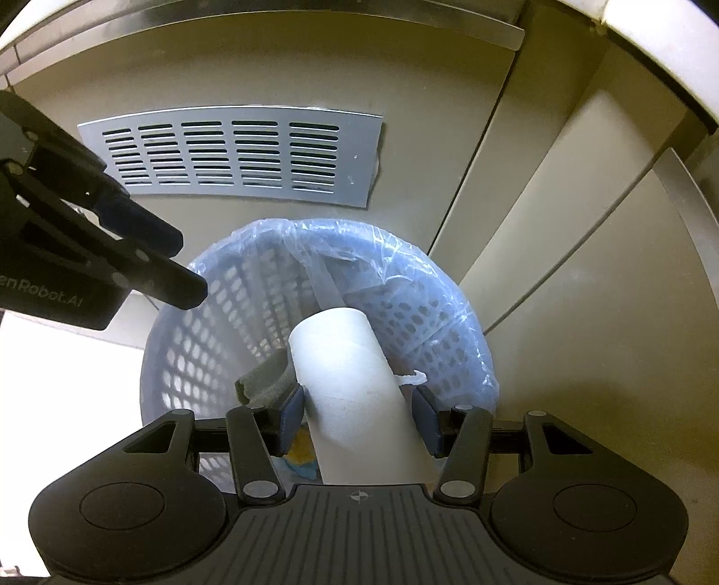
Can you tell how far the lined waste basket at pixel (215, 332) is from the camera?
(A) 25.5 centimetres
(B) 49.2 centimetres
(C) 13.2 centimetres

(A)

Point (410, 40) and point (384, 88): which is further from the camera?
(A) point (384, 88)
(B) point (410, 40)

(A)

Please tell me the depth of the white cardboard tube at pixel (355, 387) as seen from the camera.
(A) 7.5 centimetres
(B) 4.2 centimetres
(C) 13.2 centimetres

(C)

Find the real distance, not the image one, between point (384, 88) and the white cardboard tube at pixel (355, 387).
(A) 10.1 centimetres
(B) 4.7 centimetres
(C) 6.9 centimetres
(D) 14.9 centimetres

(D)

